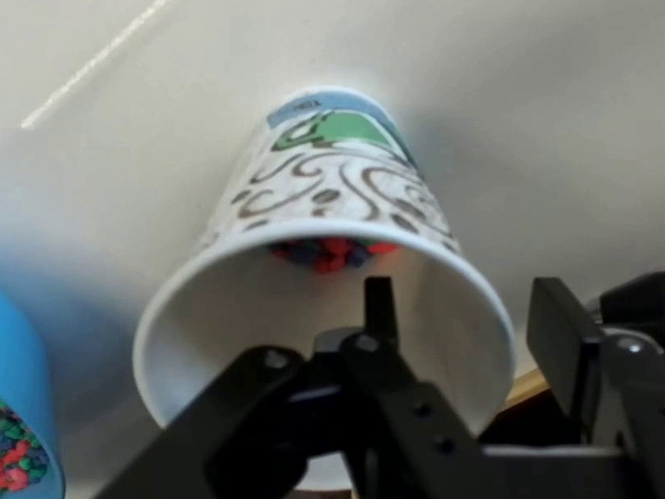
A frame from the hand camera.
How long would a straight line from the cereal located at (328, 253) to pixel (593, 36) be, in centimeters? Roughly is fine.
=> 12 centimeters
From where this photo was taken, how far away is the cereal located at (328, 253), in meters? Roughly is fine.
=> 0.24 meters
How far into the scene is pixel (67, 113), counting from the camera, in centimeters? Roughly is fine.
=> 22 centimeters
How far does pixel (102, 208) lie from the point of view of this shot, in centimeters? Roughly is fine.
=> 25 centimeters
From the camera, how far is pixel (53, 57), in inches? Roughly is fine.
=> 8 inches
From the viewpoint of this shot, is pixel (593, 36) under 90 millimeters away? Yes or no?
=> no
